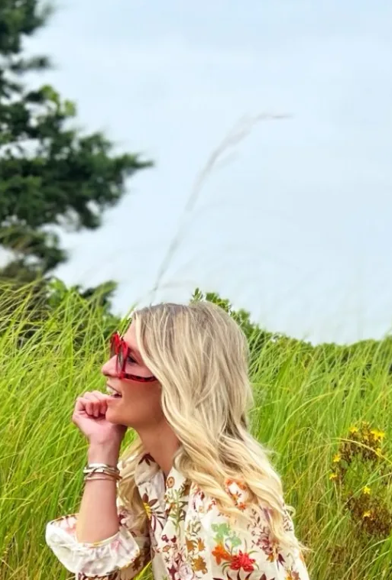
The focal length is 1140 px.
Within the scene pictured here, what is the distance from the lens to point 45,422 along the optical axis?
3942mm

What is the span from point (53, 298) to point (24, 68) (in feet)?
36.9

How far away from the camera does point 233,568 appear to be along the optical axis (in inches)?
93.5

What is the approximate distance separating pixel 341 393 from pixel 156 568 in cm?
190

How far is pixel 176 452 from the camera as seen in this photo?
2598 mm

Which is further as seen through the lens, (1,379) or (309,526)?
(1,379)

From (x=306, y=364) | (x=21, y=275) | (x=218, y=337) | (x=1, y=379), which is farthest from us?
(x=21, y=275)

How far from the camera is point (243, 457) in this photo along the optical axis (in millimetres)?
2471

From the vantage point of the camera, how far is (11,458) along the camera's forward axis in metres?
3.82

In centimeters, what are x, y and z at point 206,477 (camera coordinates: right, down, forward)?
(2, 40, 241)

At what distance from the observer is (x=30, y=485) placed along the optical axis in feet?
12.1

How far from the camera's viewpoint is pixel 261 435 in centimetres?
398

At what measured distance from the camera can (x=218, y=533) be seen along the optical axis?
2.38 meters

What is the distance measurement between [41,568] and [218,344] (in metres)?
1.29

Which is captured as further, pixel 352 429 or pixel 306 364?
pixel 306 364

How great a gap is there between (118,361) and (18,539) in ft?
4.06

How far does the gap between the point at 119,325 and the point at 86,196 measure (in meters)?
13.5

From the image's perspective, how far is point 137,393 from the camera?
2.60 metres

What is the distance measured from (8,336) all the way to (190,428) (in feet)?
7.47

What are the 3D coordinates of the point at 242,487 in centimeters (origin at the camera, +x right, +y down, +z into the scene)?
(10, 42, 242)

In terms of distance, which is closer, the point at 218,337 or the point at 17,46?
the point at 218,337

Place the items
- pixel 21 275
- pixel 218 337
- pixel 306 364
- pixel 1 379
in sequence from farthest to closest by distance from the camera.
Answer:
pixel 21 275
pixel 306 364
pixel 1 379
pixel 218 337

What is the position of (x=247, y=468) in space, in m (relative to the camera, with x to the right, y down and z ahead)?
(0.11, 0.39, 2.46)
